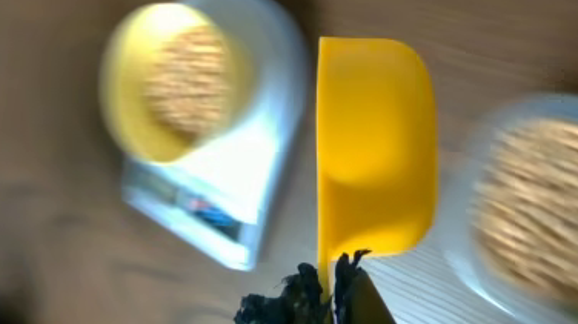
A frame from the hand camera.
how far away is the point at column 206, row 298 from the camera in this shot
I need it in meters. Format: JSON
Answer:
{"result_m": 0.473}
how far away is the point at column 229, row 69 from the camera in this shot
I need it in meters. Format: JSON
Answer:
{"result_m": 0.342}
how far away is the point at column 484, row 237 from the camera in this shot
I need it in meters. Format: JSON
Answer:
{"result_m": 0.276}
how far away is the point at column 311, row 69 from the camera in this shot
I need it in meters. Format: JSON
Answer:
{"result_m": 0.393}
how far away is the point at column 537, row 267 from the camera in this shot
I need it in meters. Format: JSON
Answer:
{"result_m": 0.266}
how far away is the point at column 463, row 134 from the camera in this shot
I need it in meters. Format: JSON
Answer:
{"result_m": 0.334}
